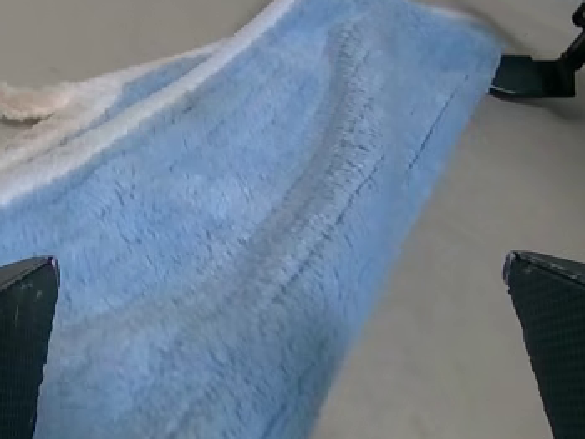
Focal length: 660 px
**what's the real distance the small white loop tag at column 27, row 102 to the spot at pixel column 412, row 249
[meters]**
0.139 meters.

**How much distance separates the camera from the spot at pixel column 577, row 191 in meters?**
0.342 meters.

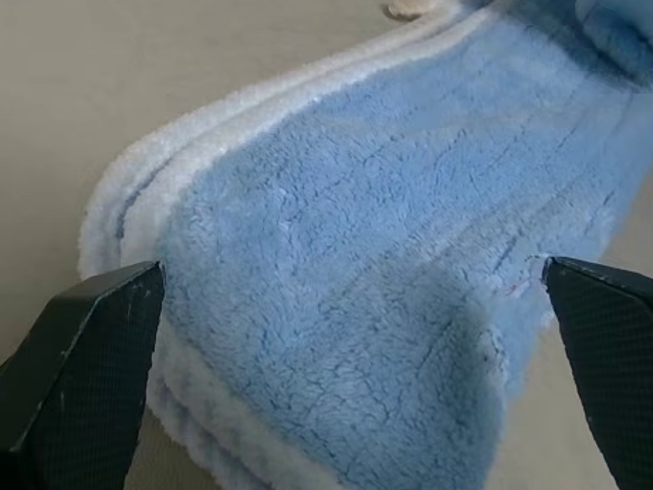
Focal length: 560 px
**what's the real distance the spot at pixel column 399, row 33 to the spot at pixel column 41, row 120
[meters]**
0.126 meters.

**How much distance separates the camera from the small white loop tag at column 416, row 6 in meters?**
0.221 meters.

